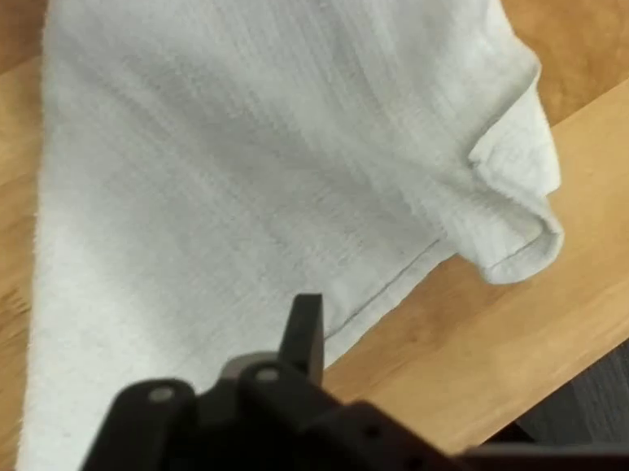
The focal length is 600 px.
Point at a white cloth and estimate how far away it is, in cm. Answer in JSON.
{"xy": [299, 147], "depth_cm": 28.6}
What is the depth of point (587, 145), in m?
0.339
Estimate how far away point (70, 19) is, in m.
0.250
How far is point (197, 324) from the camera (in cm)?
28.5
